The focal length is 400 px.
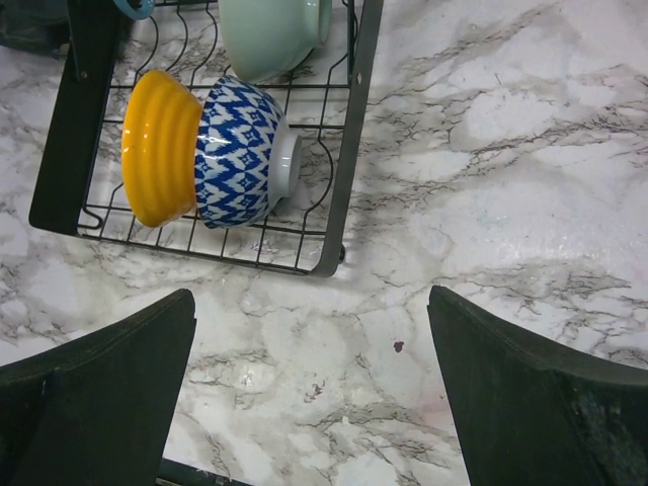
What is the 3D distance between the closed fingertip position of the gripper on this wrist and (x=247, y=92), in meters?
0.18

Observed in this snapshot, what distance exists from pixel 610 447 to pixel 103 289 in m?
0.46

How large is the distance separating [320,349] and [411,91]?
0.773 ft

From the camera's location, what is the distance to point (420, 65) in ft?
1.12

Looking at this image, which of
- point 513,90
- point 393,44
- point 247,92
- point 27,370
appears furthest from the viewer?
point 393,44

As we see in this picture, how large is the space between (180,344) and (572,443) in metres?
0.11

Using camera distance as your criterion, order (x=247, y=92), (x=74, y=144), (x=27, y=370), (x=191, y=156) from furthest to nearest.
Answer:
(x=74, y=144), (x=191, y=156), (x=247, y=92), (x=27, y=370)

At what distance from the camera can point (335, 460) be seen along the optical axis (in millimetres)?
327

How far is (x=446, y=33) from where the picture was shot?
1.110ft

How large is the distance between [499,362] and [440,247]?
238mm

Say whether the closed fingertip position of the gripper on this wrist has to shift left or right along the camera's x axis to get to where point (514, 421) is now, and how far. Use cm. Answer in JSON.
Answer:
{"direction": "right", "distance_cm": 4.5}

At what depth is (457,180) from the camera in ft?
1.06

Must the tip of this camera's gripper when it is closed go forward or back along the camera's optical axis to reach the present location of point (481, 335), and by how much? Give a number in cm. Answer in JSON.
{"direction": "back", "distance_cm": 5.0}

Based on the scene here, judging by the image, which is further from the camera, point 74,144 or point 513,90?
point 74,144

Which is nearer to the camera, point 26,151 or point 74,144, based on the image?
point 74,144

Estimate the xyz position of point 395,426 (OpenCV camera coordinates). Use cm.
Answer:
(5.5, 14.5, 31.5)

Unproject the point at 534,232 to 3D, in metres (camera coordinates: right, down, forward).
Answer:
(0.158, -0.010, 0.301)

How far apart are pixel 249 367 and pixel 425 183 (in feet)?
0.73

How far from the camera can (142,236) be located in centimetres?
41.0

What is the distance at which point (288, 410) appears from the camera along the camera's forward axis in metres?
0.34

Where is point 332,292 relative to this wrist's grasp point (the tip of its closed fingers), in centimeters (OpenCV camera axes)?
(1.1, 2.1, 19.4)

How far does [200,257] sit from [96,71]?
225 millimetres

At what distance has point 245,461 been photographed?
1.148ft

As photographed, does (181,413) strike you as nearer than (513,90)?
No

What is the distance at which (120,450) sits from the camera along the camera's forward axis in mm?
96

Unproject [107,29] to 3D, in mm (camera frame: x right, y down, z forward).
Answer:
(-224, -220, 401)

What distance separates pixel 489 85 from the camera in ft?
1.06
